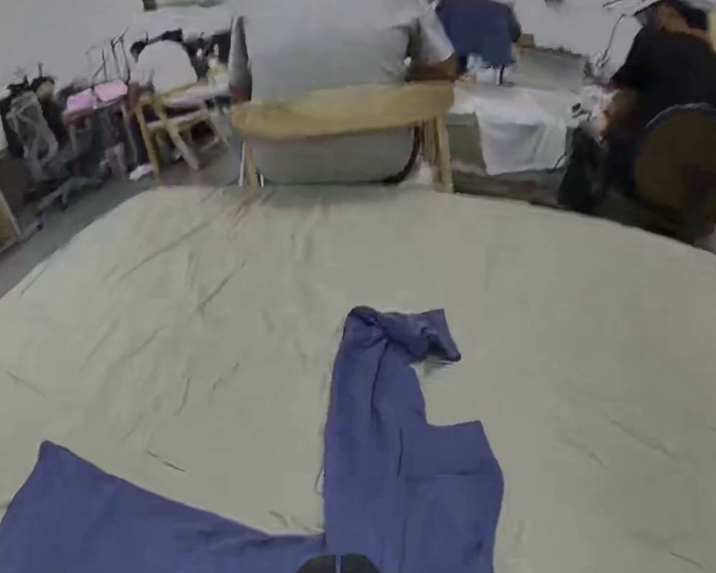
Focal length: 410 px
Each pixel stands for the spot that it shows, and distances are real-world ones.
Q1. What's the as-the-crow-flies distance from the point at (549, 549) to the point at (332, 253)?
A1. 53.0 centimeters

Q2. Report the depth value at the point at (694, 487).
A2. 28.5 centimeters

Q3. How far away from the viewer does the point at (633, 472) sit?
A3. 31.2 centimeters

Q4. I'd like the distance from the camera to the point at (109, 333).
A4. 56.2 centimeters

Q5. Which is closest to the camera between the point at (40, 393) and the point at (549, 549)?
A5. the point at (549, 549)

Q6. The point at (332, 253) — depth?
A6. 67.5 centimeters

